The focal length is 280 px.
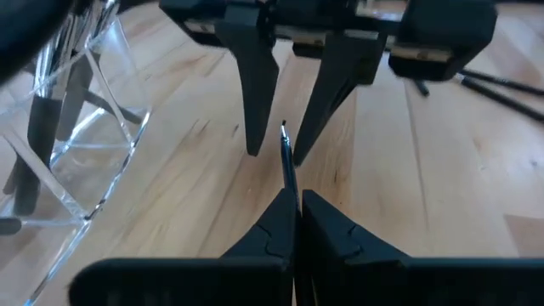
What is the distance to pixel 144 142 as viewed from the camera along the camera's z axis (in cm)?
22.0

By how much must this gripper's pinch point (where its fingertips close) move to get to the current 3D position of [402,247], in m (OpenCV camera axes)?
(0.060, 0.031, 0.040)

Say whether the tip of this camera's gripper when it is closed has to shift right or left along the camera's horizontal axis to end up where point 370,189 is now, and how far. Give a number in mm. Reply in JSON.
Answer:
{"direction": "right", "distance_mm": 53}

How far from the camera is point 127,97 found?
27.0 cm

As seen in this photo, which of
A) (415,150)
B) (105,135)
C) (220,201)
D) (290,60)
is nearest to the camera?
(220,201)

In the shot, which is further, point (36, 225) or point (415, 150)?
point (415, 150)

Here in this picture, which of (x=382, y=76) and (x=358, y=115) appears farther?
(x=382, y=76)

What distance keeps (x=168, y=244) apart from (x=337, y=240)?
0.395 feet

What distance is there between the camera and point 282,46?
344mm

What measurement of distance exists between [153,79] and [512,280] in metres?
0.320

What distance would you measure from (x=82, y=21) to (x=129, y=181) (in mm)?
102

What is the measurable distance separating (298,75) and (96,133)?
0.197 metres

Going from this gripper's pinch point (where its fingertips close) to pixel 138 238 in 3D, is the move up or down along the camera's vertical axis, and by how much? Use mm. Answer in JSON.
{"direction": "down", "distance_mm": 29}

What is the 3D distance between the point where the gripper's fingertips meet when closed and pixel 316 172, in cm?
8.4

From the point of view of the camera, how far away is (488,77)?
268 mm

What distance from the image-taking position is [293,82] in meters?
0.279

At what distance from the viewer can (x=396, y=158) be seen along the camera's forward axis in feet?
0.650

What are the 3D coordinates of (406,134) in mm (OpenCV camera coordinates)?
(105, -17, 216)

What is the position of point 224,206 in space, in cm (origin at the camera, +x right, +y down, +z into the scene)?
(-3.1, 3.2, 17.3)

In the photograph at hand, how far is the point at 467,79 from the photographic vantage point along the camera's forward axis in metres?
0.268

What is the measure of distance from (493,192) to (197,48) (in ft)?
1.106

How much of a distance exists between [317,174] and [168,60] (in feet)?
0.798

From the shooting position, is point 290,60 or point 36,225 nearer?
point 36,225

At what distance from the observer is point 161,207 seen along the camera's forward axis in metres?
0.174

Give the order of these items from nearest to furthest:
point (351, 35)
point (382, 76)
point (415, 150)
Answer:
point (351, 35) < point (415, 150) < point (382, 76)

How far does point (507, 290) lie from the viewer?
0.037 meters

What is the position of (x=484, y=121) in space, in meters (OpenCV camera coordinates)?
(0.174, -0.029, 0.226)
